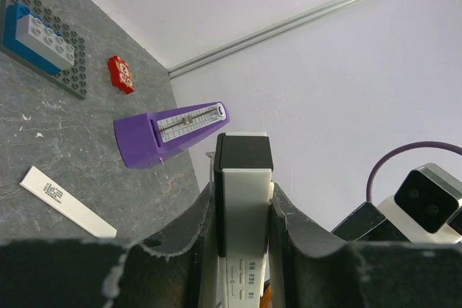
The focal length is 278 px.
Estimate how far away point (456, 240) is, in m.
0.216
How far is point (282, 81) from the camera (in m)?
0.891
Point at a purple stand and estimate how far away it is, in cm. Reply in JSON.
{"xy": [168, 131], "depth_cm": 51.3}
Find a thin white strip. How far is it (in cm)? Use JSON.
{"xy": [65, 201], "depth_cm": 34.3}
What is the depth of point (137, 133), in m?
0.499
